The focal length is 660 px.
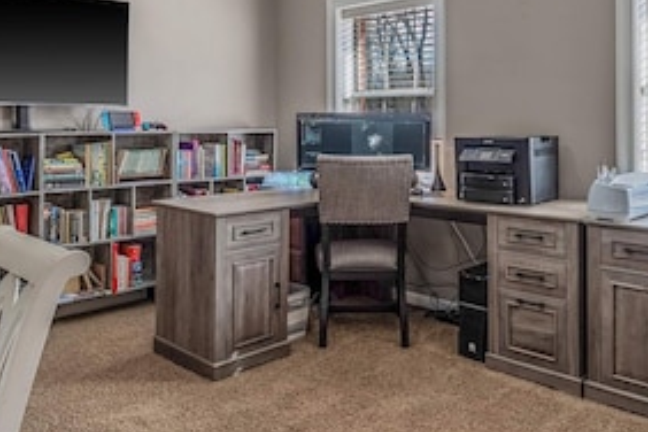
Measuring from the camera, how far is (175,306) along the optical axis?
131 inches

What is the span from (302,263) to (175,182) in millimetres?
1057

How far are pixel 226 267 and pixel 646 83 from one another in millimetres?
2270

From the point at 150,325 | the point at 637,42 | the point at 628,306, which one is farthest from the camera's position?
the point at 150,325

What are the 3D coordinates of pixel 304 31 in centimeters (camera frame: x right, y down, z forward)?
(-14, -142, 492)

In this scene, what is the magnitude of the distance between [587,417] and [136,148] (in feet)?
10.2

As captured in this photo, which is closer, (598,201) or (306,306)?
(598,201)

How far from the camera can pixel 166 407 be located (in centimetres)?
286

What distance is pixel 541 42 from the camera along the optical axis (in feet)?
11.7

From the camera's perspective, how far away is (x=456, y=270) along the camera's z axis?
4102 mm

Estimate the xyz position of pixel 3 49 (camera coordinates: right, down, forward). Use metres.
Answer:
(-1.78, -0.94, 3.63)

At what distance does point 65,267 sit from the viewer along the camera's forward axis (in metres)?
1.16

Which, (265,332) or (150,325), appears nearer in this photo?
(265,332)

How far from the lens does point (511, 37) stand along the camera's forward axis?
3.71 metres

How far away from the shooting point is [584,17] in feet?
11.1

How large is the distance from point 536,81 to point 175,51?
2.46 meters

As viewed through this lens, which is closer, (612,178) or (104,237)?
(612,178)

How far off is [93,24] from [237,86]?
50.5 inches

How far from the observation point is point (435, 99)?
416 centimetres

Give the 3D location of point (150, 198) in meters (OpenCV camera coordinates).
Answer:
(-1.16, -0.13, 4.47)

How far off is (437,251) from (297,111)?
5.41 feet

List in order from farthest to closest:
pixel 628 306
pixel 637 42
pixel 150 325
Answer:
pixel 150 325, pixel 637 42, pixel 628 306

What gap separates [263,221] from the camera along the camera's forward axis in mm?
3238
